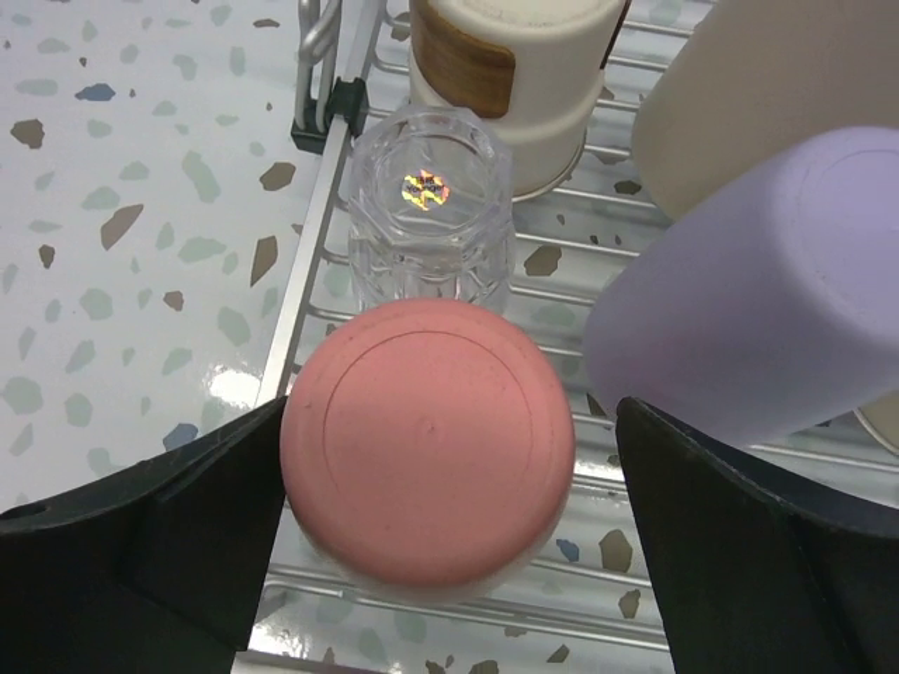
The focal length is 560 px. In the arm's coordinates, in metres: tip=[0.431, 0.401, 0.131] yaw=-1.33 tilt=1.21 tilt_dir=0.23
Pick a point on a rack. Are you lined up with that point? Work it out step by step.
Rack: pixel (582, 597)
Spot straight below the gripper: (455, 411)
Offset right in the picture ≈ 0.054 m
Offset up in the picture ≈ -0.057 m
Picture right, in the arm's axes = (cos(yaw), sin(yaw)) = (cos(-1.33), sin(-1.33)) = (0.238, -0.971)
Picture up, in the arm's axes = (-sin(yaw), cos(yaw)) = (0.971, 0.238)
Move = offset right × picture right + offset up × picture up = 0.054 × (0.238, -0.971) + (-0.057) × (0.971, 0.238) = (-0.042, -0.066) m
New position = tip + move = (0.431, 0.401) + (-0.042, -0.066) = (0.389, 0.335) m
Distance to move = √((-0.042)² + (-0.066)²) = 0.078 m
Lined up (within 0.02 m)? 0.078 ≥ 0.02, so no
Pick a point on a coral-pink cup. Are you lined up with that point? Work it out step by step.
Coral-pink cup: pixel (429, 434)
Spot straight below the gripper: (455, 411)
Offset right in the picture ≈ -0.005 m
Offset up in the picture ≈ -0.015 m
Picture right, in the arm's axes = (cos(yaw), sin(yaw)) = (cos(-1.33), sin(-1.33)) = (0.238, -0.971)
Picture up, in the arm's axes = (-sin(yaw), cos(yaw)) = (0.971, 0.238)
Move = offset right × picture right + offset up × picture up = -0.005 × (0.238, -0.971) + (-0.015) × (0.971, 0.238) = (-0.016, 0.001) m
New position = tip + move = (0.431, 0.401) + (-0.016, 0.001) = (0.415, 0.402) m
Distance to move = √((-0.016)² + 0.001²) = 0.016 m
Lined up (within 0.02 m)? 0.016 < 0.02, so yes
